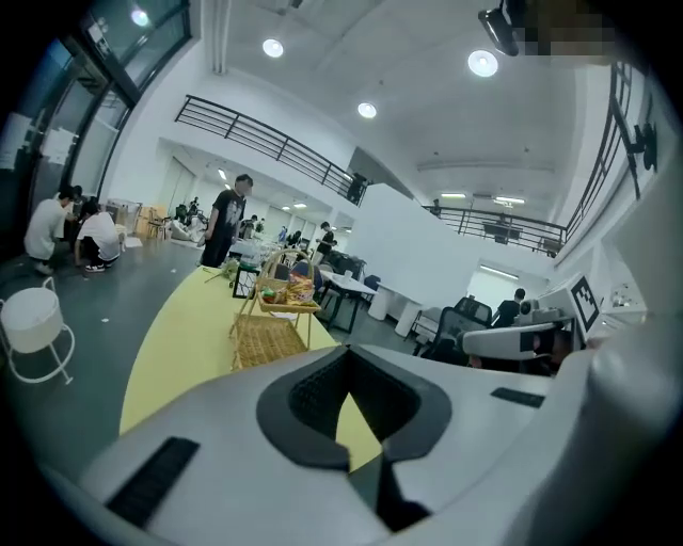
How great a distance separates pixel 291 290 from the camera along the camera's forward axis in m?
0.397

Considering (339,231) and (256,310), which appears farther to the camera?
(339,231)

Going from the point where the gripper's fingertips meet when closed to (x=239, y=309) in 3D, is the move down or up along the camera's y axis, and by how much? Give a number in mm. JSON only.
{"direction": "down", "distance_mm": 121}

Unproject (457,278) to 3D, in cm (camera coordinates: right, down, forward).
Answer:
(221.0, 16.9, 274.7)

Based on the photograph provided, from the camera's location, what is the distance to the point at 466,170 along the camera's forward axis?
442.0 centimetres

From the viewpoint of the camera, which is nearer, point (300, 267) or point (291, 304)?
point (291, 304)

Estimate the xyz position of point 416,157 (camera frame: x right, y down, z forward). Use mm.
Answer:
(2745, -4220, 4995)

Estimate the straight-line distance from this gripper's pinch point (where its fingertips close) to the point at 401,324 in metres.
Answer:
3.208

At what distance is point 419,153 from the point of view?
186.03 inches

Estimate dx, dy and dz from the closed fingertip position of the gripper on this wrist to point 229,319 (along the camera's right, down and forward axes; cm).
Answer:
(-44.7, 13.8, 42.9)

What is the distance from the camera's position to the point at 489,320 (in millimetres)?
1085

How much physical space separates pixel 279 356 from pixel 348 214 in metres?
5.241

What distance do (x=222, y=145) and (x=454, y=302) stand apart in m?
6.031

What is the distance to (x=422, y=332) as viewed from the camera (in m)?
2.882

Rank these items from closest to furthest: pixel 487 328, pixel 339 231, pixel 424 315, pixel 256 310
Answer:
pixel 256 310 → pixel 487 328 → pixel 424 315 → pixel 339 231

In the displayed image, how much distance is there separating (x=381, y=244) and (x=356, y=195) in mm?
2287

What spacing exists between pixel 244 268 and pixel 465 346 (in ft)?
2.777

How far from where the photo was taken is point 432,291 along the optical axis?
3.004 m

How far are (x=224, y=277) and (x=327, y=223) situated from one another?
372.5 cm

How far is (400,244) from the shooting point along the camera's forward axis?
12.399ft

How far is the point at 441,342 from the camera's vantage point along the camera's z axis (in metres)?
1.265

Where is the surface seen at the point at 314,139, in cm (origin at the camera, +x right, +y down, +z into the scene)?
(-83.9, -383.7, 392.1)

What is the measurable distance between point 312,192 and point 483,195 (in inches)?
268.15

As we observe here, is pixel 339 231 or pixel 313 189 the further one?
pixel 339 231

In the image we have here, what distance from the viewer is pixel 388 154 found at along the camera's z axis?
16.677 ft

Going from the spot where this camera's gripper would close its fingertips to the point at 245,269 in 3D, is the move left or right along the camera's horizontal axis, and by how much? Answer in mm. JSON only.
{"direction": "left", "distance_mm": 483}

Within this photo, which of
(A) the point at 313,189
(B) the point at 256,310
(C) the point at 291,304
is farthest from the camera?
(A) the point at 313,189
